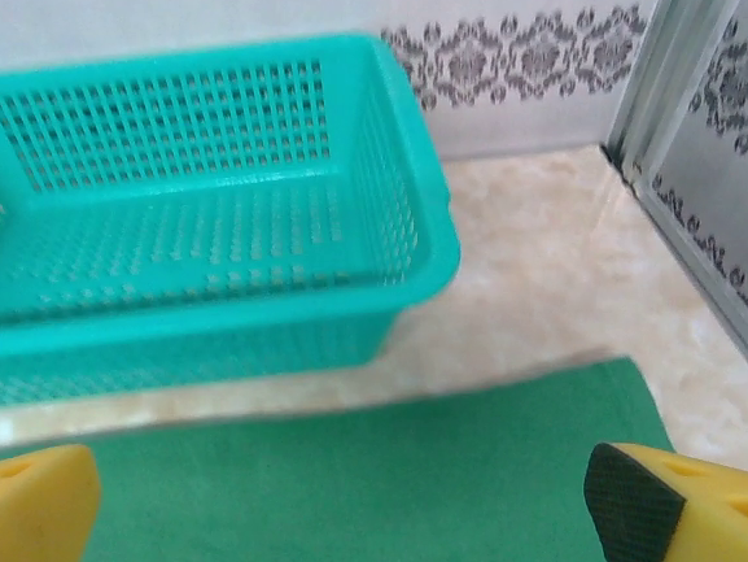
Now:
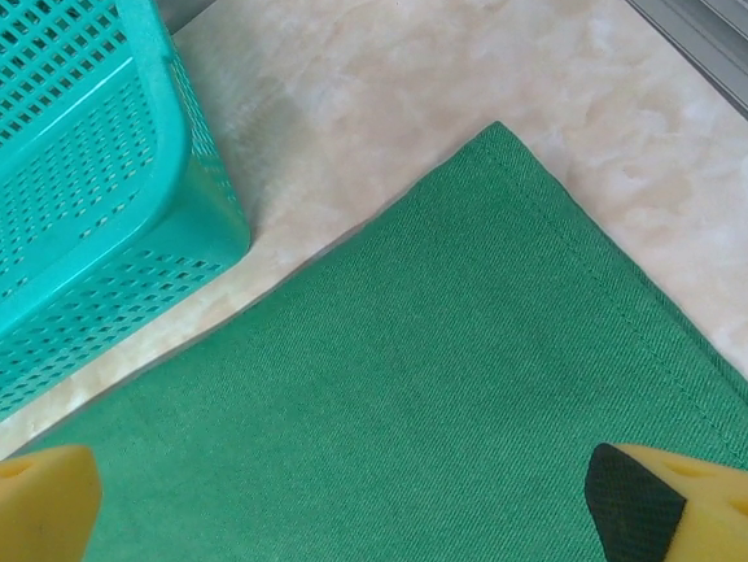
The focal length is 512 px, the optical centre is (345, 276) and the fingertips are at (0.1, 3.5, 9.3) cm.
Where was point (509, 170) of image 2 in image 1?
[628, 396]
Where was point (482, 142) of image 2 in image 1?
[614, 367]
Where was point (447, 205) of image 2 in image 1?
[569, 400]
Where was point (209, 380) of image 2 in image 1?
[306, 455]
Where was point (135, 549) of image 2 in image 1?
out of view
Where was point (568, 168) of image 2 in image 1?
[664, 414]
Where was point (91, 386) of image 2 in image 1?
[161, 411]
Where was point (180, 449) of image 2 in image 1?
[245, 509]
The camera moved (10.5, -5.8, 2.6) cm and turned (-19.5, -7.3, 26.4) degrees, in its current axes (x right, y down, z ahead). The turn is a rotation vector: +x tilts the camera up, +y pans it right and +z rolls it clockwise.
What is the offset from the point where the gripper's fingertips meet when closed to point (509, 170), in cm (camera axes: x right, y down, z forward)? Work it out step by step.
Same point in image 1: (628, 396)
Lens distortion: small
Without the rotation = (628, 396) rotated by (19.5, 7.3, -26.4) degrees = (712, 58)
Disparity in x = 712 - 509 = 203 px
Pixels from centre = 712 - 345 = 367 px
Depth = (focal length · move right - pixels from centre · move ahead) / disparity = (512 · 10.5 - 367 · 2.6) / 203 = (5376 - 954.2) / 203 = 4421.8 / 203 = 21.8 cm
Right of the camera = (x - centre x) · depth / focal length = (509 - 345) · 21.8 / 512 = 7.0 cm
Down from the camera = (y - centre y) · depth / focal length = (170 - 276) · 21.8 / 512 = -4.5 cm
Offset = (right, down, depth) - fingertips = (7.0, -4.5, 21.8) - (0.1, 3.5, 9.3) = (6.9, -8.0, 12.5) cm
Between the fingers? no
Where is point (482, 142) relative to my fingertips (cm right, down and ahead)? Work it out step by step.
Same point in image 1: (614, 367)
Lens distortion: small
Without the rotation = (614, 367) rotated by (19.5, 7.3, -26.4) degrees = (688, 34)
Disparity in x = 688 - 482 = 206 px
Pixels from centre = 688 - 345 = 343 px
Depth = (focal length · move right - pixels from centre · move ahead) / disparity = (512 · 10.5 - 343 · 2.6) / 206 = (5376 - 891.8) / 206 = 4484.2 / 206 = 21.8 cm
Right of the camera = (x - centre x) · depth / focal length = (482 - 345) · 21.8 / 512 = 5.8 cm
Down from the camera = (y - centre y) · depth / focal length = (142 - 276) · 21.8 / 512 = -5.7 cm
Offset = (right, down, depth) - fingertips = (5.8, -5.7, 21.8) - (0.1, 3.5, 9.3) = (5.7, -9.2, 12.5) cm
Between the fingers? no
